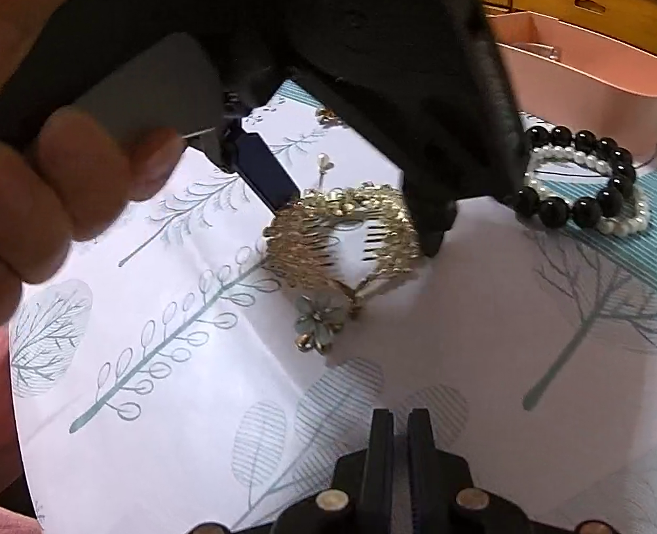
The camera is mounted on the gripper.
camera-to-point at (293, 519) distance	3 inches
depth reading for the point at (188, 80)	3 inches
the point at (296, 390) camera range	6 inches
